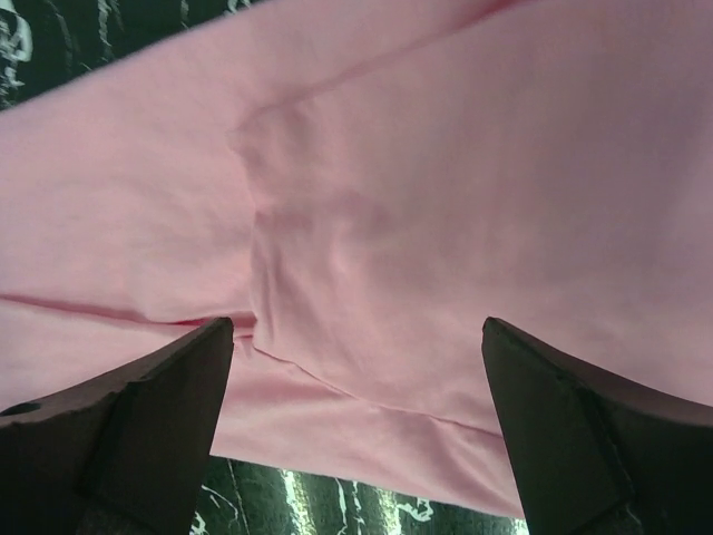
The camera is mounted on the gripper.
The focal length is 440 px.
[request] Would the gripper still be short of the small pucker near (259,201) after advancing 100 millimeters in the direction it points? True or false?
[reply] False.
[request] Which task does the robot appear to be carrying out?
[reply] Possibly folding or smoothing fabric.
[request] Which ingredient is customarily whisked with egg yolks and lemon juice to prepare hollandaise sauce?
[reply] Melted butter.
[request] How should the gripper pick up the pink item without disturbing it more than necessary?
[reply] Pinch an edge gently and lift slowly.
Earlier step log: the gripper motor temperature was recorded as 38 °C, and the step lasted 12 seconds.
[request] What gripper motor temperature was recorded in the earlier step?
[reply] The recorded gripper motor temperature was 38 °C.
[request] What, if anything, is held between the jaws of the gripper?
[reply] Nothing; the jaws are open.
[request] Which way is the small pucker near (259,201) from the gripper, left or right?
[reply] My answer: left.
